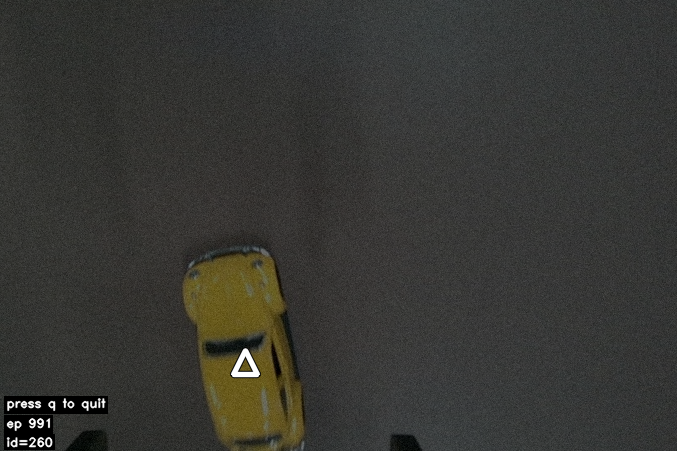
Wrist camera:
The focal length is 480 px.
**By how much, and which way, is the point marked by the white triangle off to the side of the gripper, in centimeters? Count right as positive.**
-0.6

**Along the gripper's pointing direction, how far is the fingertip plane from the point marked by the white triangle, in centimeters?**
4.9

